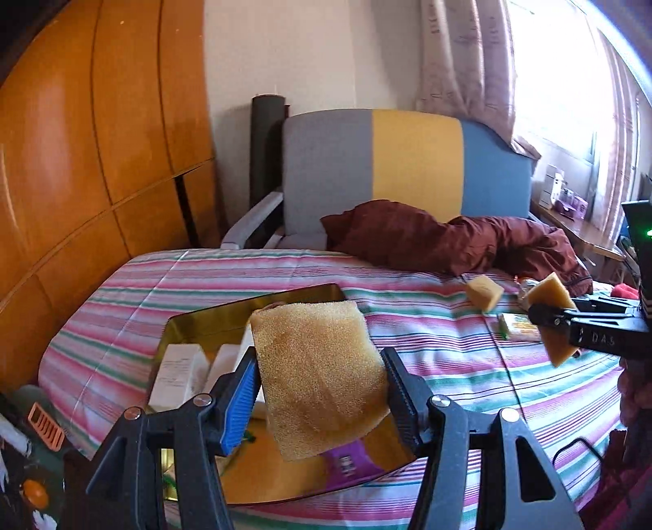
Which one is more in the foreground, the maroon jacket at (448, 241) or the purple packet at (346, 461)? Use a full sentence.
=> Of the maroon jacket at (448, 241) and the purple packet at (346, 461), the one in front from the camera's view is the purple packet.
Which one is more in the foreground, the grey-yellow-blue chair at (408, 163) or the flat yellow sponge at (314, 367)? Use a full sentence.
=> Of the grey-yellow-blue chair at (408, 163) and the flat yellow sponge at (314, 367), the one in front from the camera's view is the flat yellow sponge.
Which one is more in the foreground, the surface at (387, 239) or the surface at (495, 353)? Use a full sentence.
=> Of the surface at (387, 239) and the surface at (495, 353), the one in front from the camera's view is the surface at (495, 353).
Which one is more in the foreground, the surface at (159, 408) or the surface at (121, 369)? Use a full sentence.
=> Of the surface at (159, 408) and the surface at (121, 369), the one in front from the camera's view is the surface at (159, 408).
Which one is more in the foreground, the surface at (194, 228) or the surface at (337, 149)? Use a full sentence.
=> Of the surface at (194, 228) and the surface at (337, 149), the one in front from the camera's view is the surface at (337, 149).
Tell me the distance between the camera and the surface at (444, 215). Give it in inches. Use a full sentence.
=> Measured from the camera, the surface at (444, 215) is 34.6 inches away.
